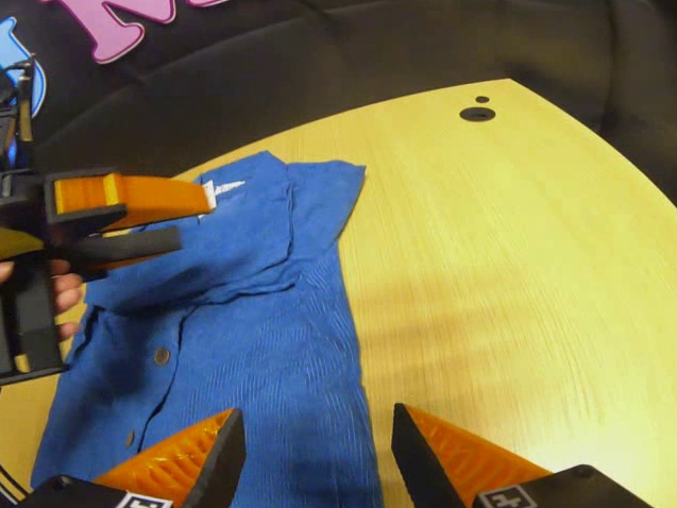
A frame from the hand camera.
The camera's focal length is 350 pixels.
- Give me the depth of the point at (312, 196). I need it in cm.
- approximately 39.1 cm
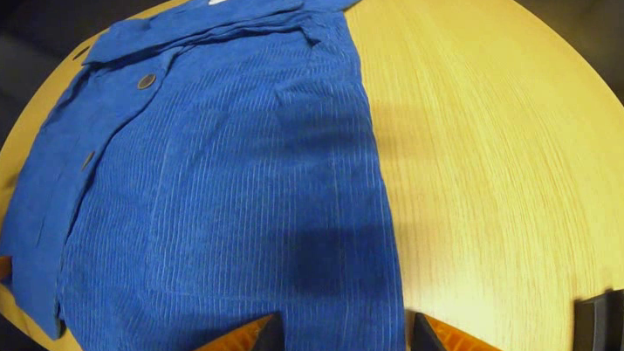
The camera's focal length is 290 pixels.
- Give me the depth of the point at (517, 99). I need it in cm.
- approximately 18.8 cm
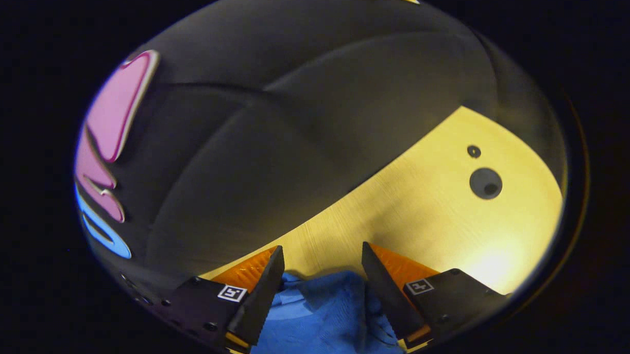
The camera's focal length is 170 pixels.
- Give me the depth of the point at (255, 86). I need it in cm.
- approximately 11.7 cm
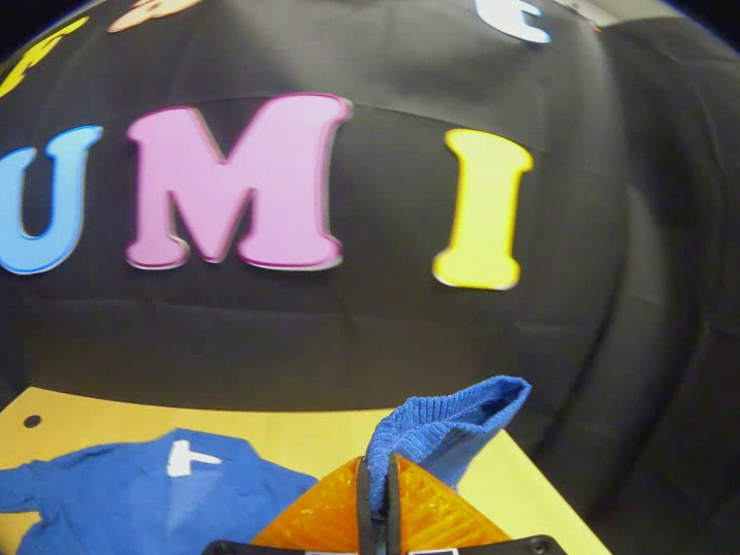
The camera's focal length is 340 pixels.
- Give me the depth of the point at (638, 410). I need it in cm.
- approximately 52.0 cm
